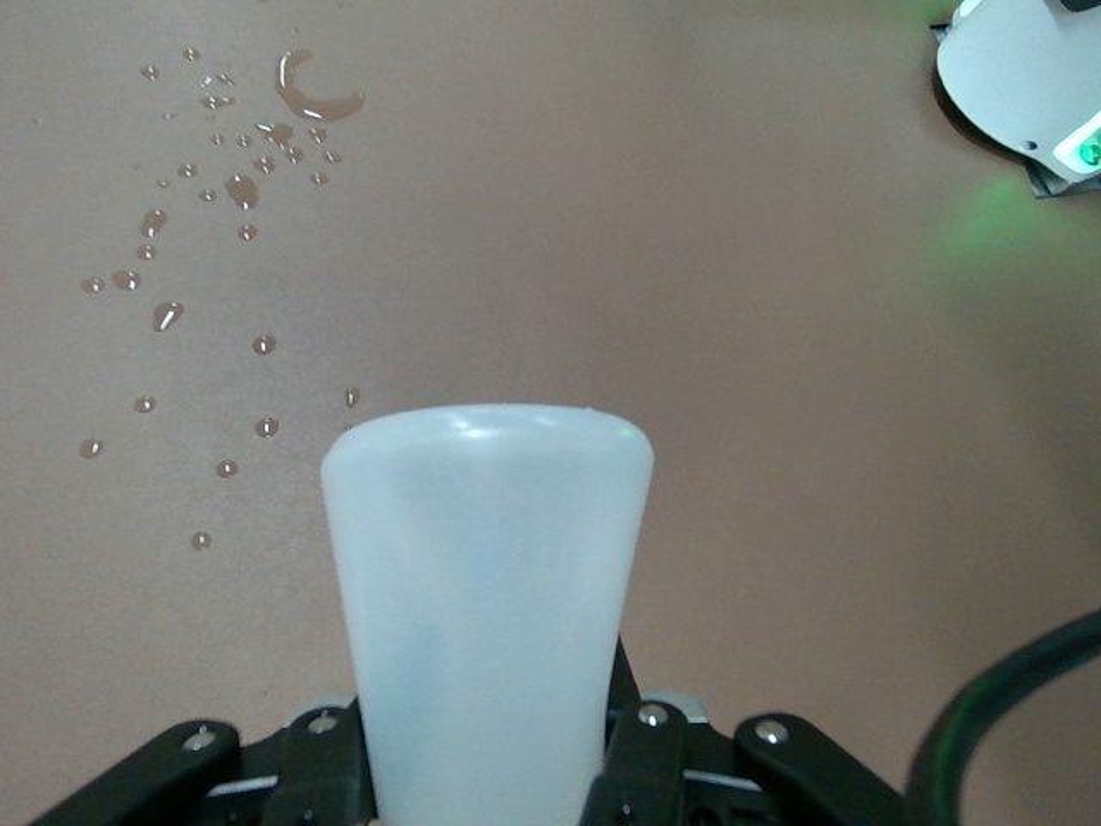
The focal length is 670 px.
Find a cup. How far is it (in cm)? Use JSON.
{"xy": [484, 520], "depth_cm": 12.3}
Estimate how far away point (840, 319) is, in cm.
42.7
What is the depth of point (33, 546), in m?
0.28
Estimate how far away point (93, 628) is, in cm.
27.8
